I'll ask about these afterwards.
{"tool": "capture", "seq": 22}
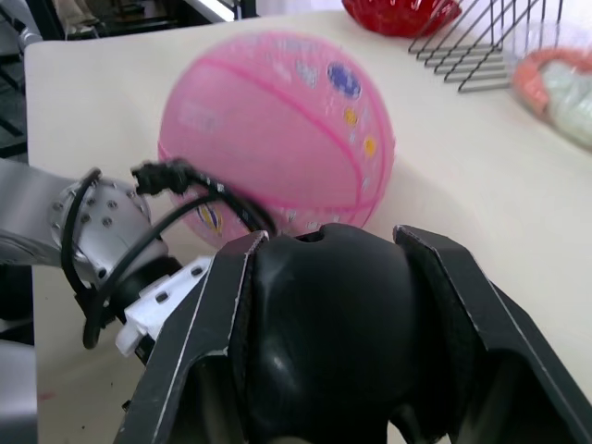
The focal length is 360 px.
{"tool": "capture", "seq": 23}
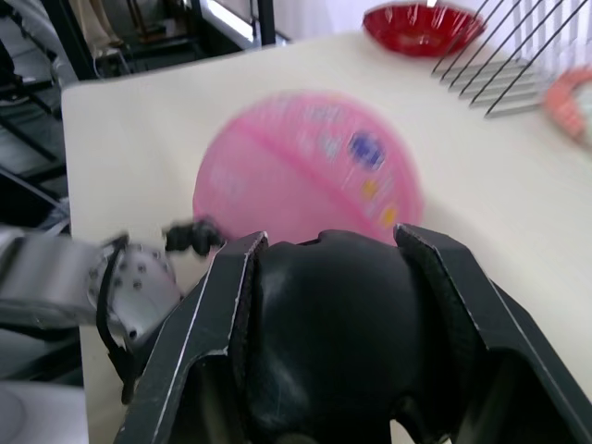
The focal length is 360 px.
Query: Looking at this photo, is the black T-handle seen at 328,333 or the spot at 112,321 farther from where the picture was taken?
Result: That would be the spot at 112,321.
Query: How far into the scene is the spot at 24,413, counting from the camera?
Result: 37.5 cm or so.
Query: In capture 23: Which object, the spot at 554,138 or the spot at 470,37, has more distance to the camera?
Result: The more distant is the spot at 470,37.
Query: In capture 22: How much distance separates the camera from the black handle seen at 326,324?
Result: The camera is 6.3 cm from the black handle seen at 326,324.
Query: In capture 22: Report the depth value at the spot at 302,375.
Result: 6.0 cm from the camera.
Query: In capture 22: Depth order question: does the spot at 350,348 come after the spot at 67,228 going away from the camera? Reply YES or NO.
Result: NO.
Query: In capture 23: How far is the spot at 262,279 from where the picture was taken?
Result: The depth is 7.3 cm.
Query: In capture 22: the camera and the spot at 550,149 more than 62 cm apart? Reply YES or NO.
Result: NO.
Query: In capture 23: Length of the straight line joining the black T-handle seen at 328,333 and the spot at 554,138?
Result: 56.5 cm
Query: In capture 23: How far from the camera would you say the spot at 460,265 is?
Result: Estimated at 6.8 cm.
